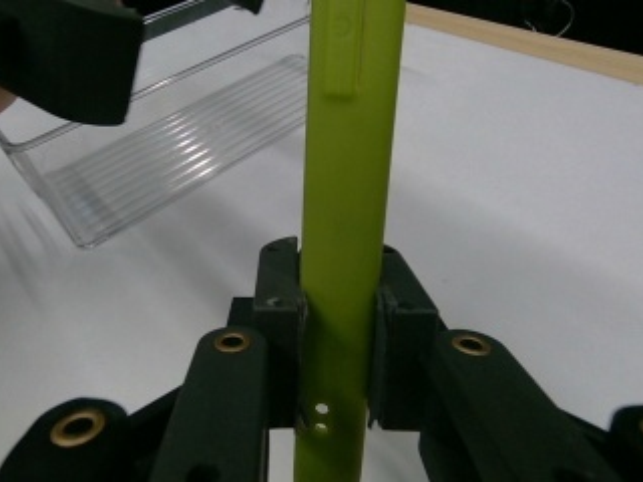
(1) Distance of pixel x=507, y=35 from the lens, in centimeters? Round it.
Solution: 44 centimeters
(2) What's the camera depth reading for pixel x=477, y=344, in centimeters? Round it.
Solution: 7 centimeters
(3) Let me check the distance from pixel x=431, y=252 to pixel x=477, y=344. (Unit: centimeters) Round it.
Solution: 17 centimeters
